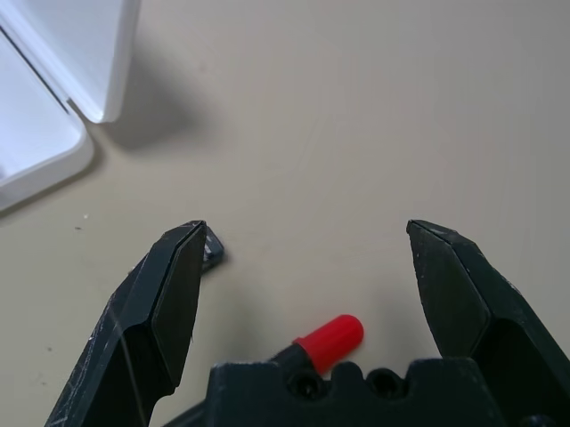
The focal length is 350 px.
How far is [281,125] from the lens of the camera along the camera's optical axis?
9.14 inches

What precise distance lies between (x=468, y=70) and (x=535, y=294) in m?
0.20

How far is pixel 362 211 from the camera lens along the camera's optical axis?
214 millimetres

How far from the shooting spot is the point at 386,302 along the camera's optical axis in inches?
7.50

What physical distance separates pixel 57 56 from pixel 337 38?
203 mm

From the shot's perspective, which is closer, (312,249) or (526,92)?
(312,249)

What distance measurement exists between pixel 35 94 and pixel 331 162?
180 mm

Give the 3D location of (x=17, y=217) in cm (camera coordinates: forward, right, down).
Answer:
(17.2, -13.0, 0.2)

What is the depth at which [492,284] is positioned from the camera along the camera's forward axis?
0.09 meters

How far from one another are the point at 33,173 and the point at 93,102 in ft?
0.15

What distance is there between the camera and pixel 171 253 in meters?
0.10

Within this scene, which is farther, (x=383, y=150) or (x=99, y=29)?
(x=383, y=150)

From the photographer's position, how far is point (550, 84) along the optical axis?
1.043ft

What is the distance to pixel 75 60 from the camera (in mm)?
182

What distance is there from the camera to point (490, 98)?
11.41 inches

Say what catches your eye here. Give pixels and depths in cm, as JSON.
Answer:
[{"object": "marker", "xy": [331, 339], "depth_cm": 16.4}]

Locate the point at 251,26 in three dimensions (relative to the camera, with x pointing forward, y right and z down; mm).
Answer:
(271, -22, -146)
